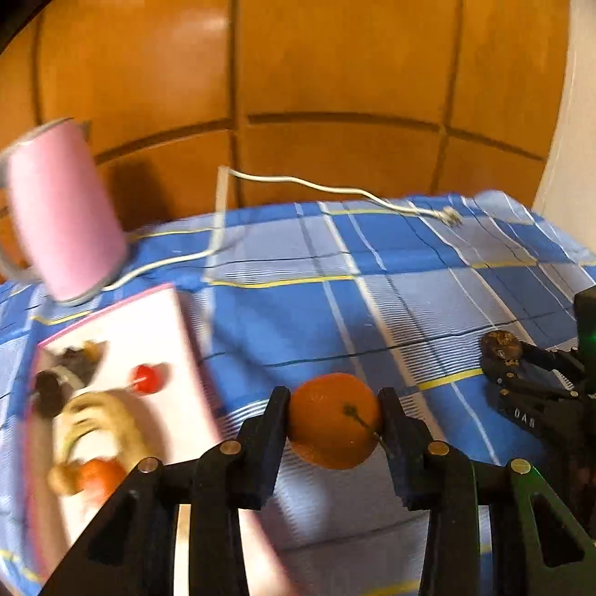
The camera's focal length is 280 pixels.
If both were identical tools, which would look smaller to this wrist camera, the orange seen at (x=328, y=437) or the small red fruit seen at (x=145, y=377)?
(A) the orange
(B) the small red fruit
(B)
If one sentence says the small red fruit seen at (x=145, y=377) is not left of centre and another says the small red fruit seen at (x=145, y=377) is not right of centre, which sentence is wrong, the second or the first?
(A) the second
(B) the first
(B)
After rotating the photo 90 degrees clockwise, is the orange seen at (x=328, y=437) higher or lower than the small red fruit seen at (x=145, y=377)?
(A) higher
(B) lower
(B)
